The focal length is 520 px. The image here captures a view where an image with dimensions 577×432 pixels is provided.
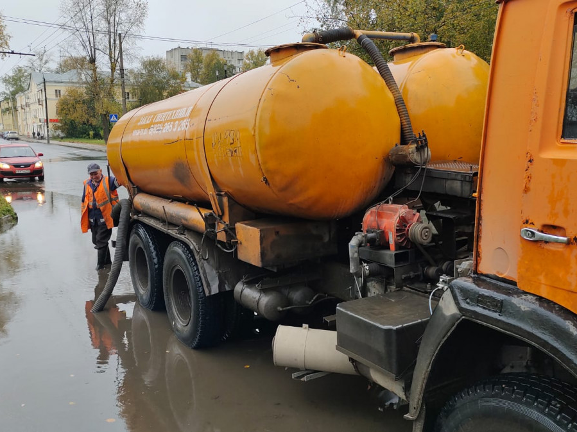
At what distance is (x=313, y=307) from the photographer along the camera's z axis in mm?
4117

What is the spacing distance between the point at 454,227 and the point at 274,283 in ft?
4.99

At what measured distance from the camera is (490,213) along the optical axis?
210cm

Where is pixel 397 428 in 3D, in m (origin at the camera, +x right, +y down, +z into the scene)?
(0.72, 1.42, 3.50)

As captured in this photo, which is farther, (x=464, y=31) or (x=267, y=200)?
(x=464, y=31)

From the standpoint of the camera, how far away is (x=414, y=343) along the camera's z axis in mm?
2458

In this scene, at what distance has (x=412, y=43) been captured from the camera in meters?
4.16

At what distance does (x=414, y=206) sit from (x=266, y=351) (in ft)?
7.43

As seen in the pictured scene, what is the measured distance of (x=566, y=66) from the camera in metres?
1.83

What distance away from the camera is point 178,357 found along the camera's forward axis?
473 cm

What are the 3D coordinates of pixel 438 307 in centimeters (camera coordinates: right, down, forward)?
(64, 39, 225)

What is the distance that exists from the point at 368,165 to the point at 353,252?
0.56 metres

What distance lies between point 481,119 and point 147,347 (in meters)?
3.61

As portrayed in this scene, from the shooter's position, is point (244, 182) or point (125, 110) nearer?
point (244, 182)

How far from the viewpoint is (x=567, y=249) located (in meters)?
1.80

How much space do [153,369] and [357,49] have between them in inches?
381

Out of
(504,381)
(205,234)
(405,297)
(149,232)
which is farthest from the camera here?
(149,232)

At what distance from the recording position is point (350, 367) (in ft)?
10.4

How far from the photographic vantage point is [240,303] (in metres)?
4.21

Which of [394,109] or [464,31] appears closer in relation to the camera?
[394,109]

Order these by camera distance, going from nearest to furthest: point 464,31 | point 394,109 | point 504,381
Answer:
point 504,381, point 394,109, point 464,31

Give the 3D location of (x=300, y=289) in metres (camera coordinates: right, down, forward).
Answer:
(0.09, 0.56, 3.99)

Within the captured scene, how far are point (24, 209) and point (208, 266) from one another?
11111 millimetres
